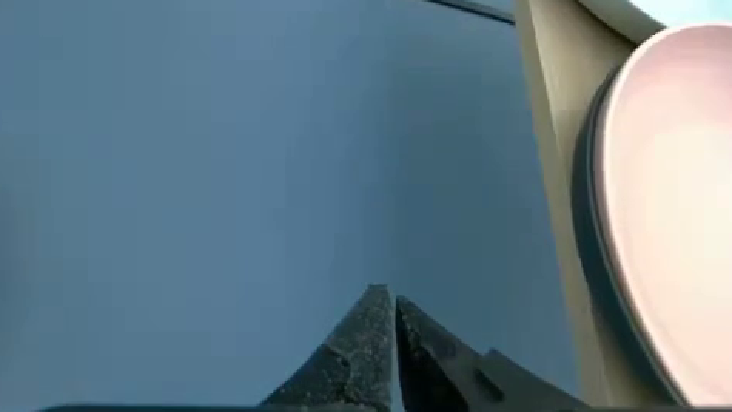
the dark plate located at 587,168 / pixel 433,273 distance: 166 millimetres.
the dark plate located at 587,168 z-depth: 191 millimetres.
camera depth of pixel 119,165: 279 millimetres.
depth at pixel 587,113: 209 millimetres.
farther from camera (pixel 433,273 vs pixel 587,94): Pixel 433,273.
pixel 698,43 depth value: 224 millimetres.
pixel 540,301 observed depth: 370 millimetres.
pixel 470,39 distance to camera: 443 millimetres.
